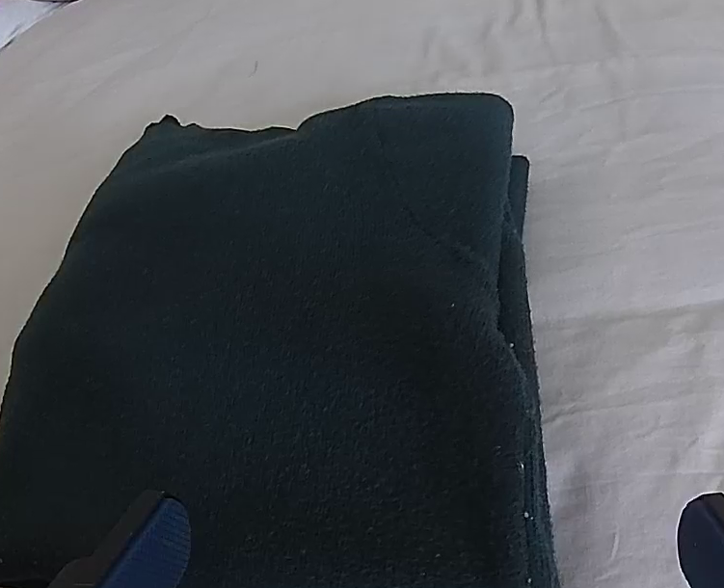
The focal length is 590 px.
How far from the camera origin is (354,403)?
0.183 m

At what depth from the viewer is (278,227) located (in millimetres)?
245

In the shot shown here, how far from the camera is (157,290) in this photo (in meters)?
0.242

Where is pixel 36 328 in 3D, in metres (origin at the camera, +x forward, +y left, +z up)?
(0.251, 0.154, -0.014)

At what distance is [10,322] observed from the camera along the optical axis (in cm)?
31.9

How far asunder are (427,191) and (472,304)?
6.9cm

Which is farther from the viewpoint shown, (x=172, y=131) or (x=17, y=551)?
(x=172, y=131)

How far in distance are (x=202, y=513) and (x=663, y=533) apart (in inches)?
5.69

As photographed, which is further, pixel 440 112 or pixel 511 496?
pixel 440 112

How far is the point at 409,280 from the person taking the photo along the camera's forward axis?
207mm

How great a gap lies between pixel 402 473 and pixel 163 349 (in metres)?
0.110

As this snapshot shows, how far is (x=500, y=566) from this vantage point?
0.135 meters

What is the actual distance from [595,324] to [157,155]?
0.253 metres

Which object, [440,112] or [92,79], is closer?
[440,112]

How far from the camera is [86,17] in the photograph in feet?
2.774

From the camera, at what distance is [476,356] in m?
0.171

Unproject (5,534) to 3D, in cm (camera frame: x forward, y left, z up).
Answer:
(18.8, 14.2, -8.9)

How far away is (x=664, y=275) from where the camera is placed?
222 mm

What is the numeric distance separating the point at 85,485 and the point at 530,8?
45.2 cm

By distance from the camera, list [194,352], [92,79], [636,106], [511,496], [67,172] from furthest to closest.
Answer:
[92,79], [67,172], [636,106], [194,352], [511,496]

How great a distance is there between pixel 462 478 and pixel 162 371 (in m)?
0.121

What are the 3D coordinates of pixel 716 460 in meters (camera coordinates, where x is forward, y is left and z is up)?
(0.163, -0.114, -0.053)

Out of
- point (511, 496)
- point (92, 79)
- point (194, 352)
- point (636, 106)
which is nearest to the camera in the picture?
point (511, 496)
